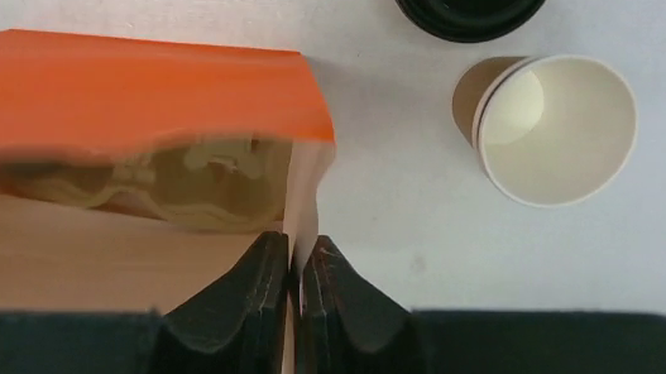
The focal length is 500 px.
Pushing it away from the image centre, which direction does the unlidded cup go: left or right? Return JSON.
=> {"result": "right"}
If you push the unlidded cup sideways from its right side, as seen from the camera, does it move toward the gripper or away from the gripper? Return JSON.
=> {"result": "toward the gripper"}
